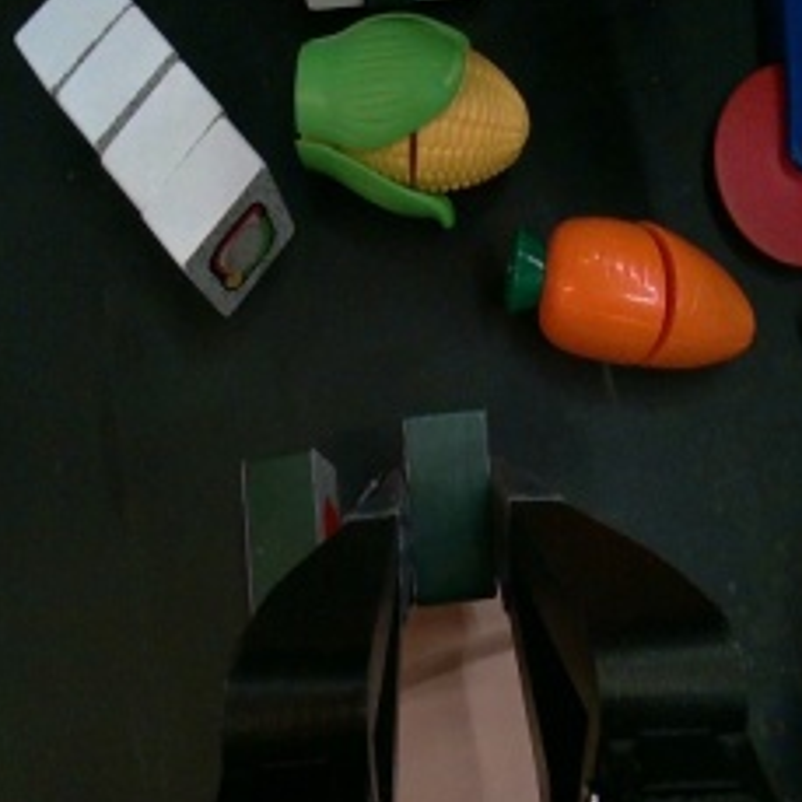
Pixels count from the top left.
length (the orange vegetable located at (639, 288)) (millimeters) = 67
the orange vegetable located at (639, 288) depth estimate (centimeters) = 17
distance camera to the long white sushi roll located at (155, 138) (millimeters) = 170
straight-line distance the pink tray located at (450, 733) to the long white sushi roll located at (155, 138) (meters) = 0.17
